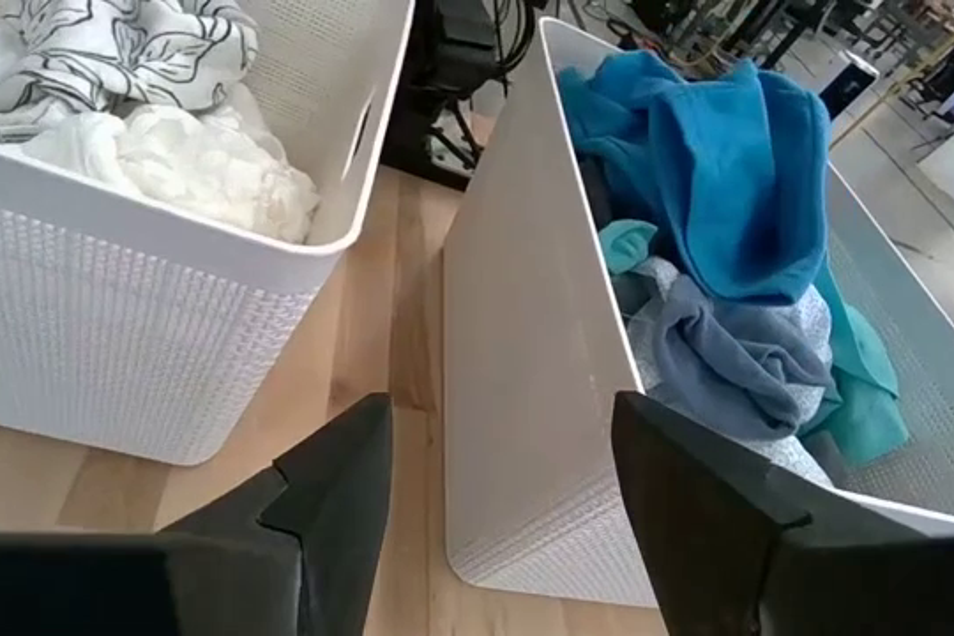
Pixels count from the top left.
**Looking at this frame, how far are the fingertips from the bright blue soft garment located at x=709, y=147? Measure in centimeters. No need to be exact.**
30 centimeters from the fingertips.

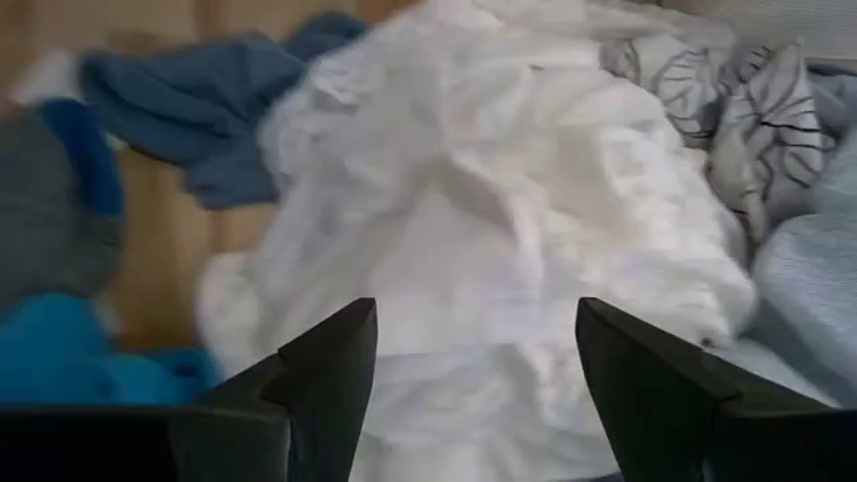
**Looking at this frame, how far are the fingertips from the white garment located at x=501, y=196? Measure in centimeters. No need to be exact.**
6 centimeters from the fingertips.

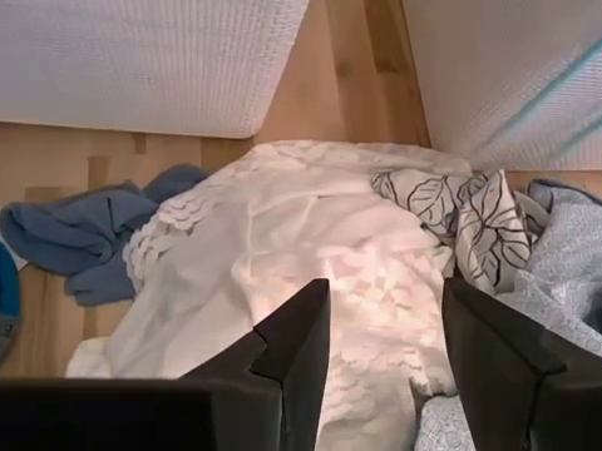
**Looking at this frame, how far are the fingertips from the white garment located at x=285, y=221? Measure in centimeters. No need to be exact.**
21 centimeters from the fingertips.

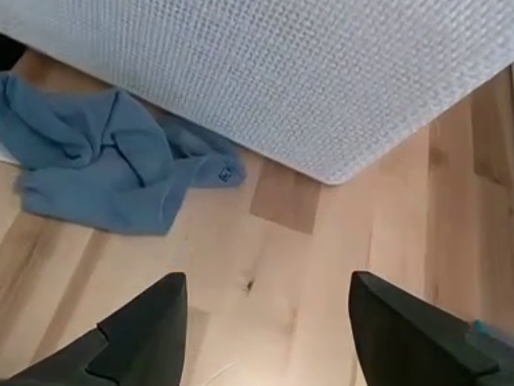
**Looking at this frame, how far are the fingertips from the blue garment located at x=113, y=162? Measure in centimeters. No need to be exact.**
18 centimeters from the fingertips.

